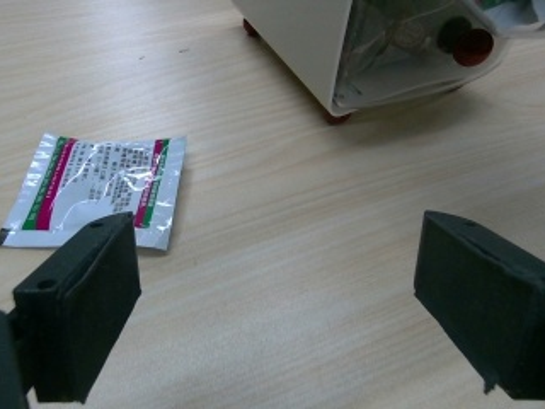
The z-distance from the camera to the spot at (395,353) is 14.9 centimeters.
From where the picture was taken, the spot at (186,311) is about 15.4 centimeters away.
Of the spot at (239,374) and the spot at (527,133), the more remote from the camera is the spot at (527,133).
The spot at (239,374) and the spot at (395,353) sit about 6.2 centimeters from each other.
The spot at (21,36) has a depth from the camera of 28.6 centimeters.
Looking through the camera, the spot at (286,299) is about 16.0 centimeters away.
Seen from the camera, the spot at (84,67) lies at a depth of 26.2 centimeters.
